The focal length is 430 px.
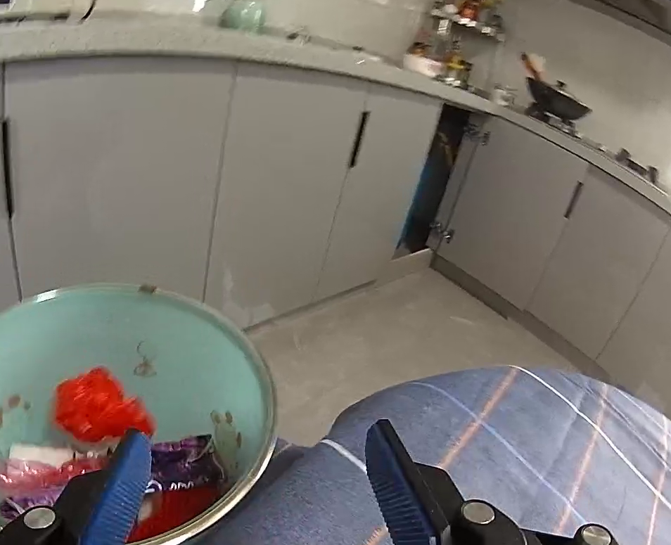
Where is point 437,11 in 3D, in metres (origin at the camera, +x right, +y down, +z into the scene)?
(0.575, -1.331, 1.897)

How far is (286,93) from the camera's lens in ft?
2.71

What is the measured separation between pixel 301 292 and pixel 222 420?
3.043 ft

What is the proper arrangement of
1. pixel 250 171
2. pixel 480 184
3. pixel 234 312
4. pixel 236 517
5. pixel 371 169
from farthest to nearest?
pixel 480 184 > pixel 371 169 > pixel 234 312 > pixel 250 171 > pixel 236 517

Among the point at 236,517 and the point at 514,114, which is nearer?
the point at 236,517

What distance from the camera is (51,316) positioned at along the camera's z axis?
0.29m

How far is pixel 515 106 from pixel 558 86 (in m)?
0.24

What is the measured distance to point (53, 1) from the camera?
31.31 inches

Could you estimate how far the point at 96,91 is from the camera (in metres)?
0.54

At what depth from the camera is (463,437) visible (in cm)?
25.5

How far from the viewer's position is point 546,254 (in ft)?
5.30

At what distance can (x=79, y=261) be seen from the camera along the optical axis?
661mm

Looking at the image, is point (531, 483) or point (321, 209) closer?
point (531, 483)

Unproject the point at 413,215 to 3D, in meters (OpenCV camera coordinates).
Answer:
(0.338, -0.244, 1.831)

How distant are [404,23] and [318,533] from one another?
7.141 feet

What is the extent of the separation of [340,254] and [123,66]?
2.833ft

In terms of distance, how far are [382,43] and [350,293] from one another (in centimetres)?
118.4

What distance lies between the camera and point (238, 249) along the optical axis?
96.5 cm

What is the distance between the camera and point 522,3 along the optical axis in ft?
6.02

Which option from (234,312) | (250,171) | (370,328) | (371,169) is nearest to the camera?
(250,171)

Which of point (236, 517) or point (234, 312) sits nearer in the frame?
point (236, 517)

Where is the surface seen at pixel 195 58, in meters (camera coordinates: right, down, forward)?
(-0.215, -0.366, 0.637)

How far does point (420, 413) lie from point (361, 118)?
91.4 centimetres
